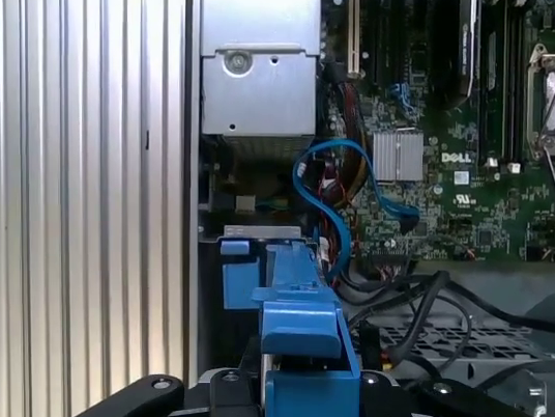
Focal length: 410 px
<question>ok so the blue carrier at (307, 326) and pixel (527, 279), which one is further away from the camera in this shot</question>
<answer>Pixel (527, 279).</answer>
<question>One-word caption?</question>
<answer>Computer</answer>
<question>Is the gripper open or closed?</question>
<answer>Closed on blue plastic</answer>
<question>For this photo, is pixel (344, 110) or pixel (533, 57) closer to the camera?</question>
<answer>Pixel (344, 110).</answer>
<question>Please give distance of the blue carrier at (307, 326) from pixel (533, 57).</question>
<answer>About 38.8 centimeters.</answer>
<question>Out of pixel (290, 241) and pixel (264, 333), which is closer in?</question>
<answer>Pixel (264, 333).</answer>
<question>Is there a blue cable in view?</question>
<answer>Yes, a flat blue cable loops near the middle.</answer>
